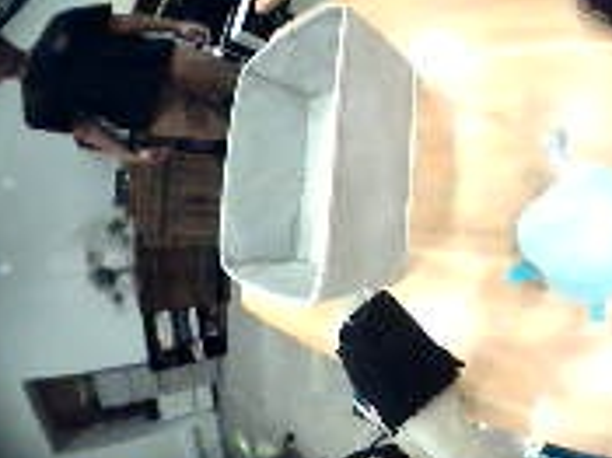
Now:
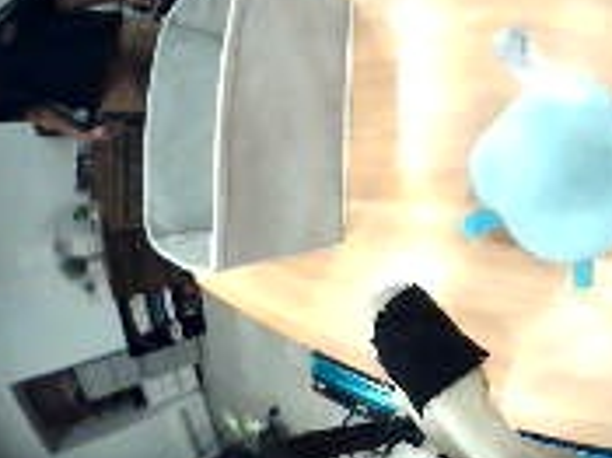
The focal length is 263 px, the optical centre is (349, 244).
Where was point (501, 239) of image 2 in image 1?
[536, 286]
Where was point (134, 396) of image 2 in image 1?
[148, 409]
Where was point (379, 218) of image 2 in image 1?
[435, 264]
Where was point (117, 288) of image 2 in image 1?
[144, 302]
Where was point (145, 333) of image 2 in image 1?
[167, 349]
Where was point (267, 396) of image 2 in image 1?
[284, 422]
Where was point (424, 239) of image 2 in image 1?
[473, 282]
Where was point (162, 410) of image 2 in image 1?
[174, 425]
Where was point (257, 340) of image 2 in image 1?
[281, 367]
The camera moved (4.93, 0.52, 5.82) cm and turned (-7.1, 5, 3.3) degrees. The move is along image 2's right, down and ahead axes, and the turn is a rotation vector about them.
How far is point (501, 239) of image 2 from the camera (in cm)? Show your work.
In image 1: (536, 286)
Lens distortion: too large to triangulate
Depth by eye: about 21.4 cm
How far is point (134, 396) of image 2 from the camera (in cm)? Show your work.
In image 1: (148, 409)
Lens distortion: too large to triangulate
Depth by eye: about 205.8 cm
